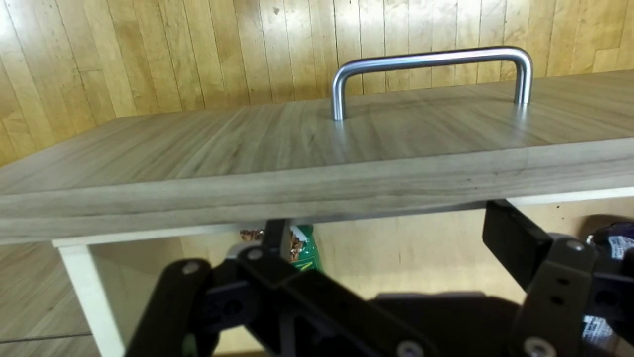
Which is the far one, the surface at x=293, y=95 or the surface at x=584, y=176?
the surface at x=293, y=95
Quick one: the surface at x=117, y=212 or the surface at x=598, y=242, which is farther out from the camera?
the surface at x=598, y=242
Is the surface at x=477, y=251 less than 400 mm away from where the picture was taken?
yes
